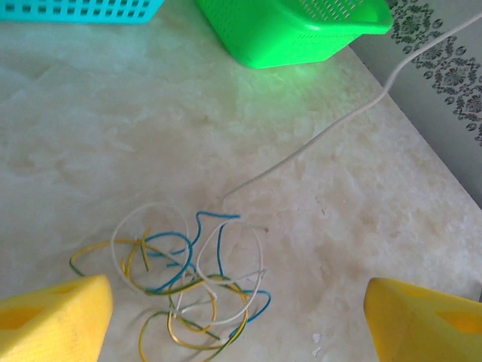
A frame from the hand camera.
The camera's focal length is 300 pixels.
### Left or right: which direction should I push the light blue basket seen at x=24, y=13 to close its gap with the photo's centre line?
Right.

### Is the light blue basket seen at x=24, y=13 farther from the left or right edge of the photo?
Right.

